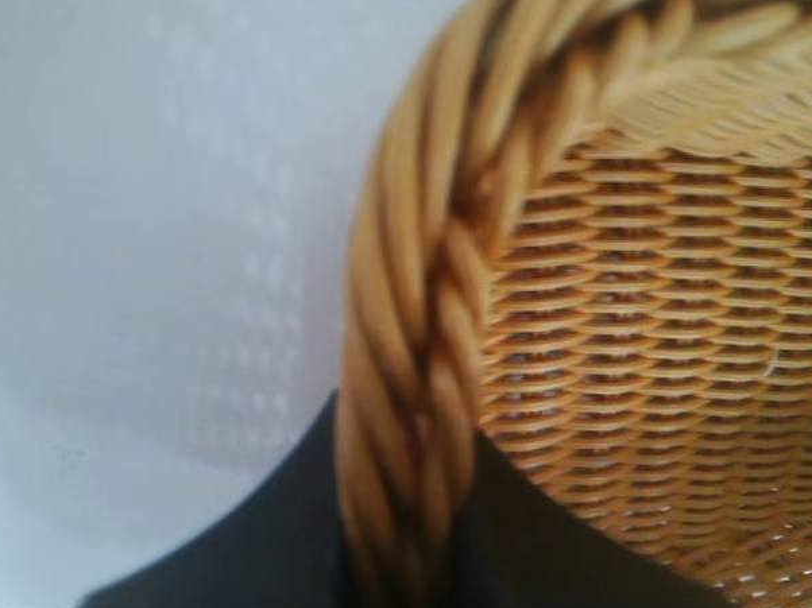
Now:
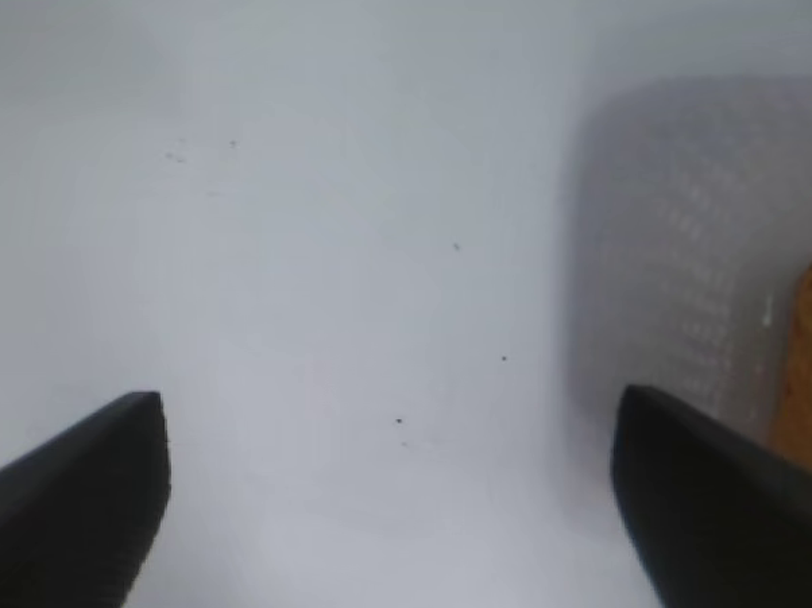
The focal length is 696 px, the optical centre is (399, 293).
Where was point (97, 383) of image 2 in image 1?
out of view
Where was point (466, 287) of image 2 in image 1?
out of view
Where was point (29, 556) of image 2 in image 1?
on the gripper
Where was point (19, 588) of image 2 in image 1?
on the gripper
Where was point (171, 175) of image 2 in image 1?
out of view
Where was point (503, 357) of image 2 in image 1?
out of view
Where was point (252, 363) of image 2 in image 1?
out of view
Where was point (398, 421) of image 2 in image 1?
out of view
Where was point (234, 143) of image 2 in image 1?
out of view
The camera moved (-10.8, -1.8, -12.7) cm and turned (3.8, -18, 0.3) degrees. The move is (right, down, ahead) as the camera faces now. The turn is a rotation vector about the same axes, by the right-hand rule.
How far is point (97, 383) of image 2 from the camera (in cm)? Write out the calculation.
Same point in image 1: out of view, so can't triangulate
Depth ≈ 28.9 cm
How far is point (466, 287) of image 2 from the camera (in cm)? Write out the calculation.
Same point in image 1: out of view, so can't triangulate
Depth ≈ 28.1 cm
